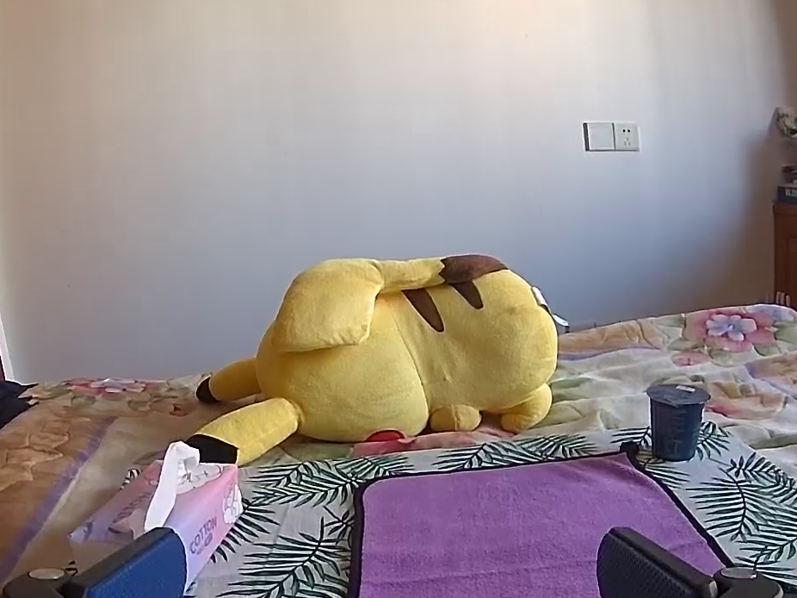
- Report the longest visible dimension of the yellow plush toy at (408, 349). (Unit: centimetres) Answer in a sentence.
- At full length, the yellow plush toy at (408, 349) measures close to 38.0 centimetres.
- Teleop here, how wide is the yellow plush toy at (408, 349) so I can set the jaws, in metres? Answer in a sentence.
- The width across the yellow plush toy at (408, 349) works out to 0.212 metres.
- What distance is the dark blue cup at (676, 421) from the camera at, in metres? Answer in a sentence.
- Looking through the camera, the dark blue cup at (676, 421) is about 0.609 metres away.
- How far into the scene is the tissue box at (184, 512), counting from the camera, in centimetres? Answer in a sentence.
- The distance from the camera to the tissue box at (184, 512) is 47.7 centimetres.
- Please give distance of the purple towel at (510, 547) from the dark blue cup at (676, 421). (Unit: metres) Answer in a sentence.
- The real-world distance between the purple towel at (510, 547) and the dark blue cup at (676, 421) is approximately 0.244 metres.
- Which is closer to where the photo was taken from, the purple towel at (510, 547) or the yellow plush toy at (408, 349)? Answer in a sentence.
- Between the purple towel at (510, 547) and the yellow plush toy at (408, 349), the one more in the foreground is the purple towel.
